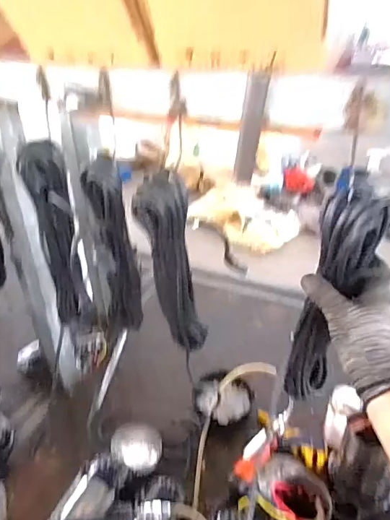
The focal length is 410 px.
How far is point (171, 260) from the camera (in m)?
0.61
